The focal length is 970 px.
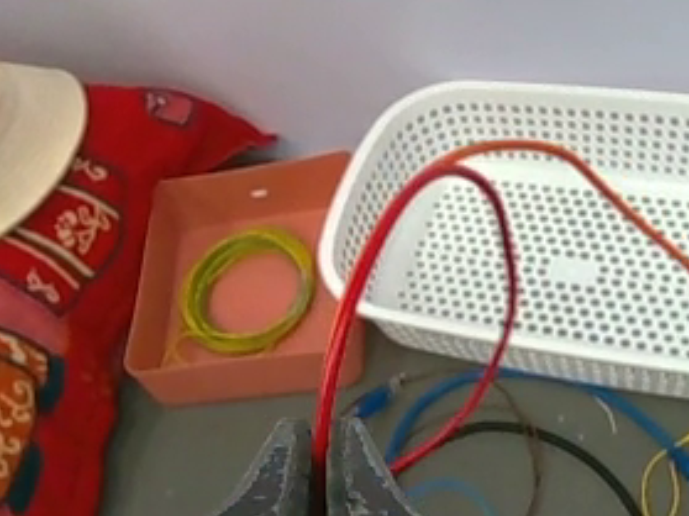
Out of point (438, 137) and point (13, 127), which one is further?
point (438, 137)

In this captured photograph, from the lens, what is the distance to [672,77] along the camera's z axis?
753mm

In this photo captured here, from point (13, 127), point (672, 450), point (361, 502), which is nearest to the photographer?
point (361, 502)

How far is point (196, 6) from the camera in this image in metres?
0.839

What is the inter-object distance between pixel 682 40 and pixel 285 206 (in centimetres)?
36.4

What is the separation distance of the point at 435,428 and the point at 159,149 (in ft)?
1.131

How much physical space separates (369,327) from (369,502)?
0.695 metres

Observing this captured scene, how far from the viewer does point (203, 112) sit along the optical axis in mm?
891

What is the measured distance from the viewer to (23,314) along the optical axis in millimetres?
735

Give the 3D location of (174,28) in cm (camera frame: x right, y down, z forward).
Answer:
(-15.1, -20.3, 87.0)

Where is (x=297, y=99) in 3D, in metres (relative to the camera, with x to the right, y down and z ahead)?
(-0.043, -0.144, 0.900)

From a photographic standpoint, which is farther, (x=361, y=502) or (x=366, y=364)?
(x=366, y=364)

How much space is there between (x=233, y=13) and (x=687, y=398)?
483mm

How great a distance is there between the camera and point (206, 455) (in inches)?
30.20

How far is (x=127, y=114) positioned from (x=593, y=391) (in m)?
0.454

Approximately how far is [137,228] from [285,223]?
136 millimetres

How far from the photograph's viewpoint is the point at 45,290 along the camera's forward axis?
2.457 feet

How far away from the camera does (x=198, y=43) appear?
875 mm

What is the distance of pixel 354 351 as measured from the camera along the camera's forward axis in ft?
2.510

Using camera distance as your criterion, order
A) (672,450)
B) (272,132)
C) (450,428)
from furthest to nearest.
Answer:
(272,132)
(450,428)
(672,450)

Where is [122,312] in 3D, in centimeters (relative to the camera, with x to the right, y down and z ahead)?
(-18.5, 4.6, 80.6)

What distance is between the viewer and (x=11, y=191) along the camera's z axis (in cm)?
75.1

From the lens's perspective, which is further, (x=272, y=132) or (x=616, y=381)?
(x=272, y=132)
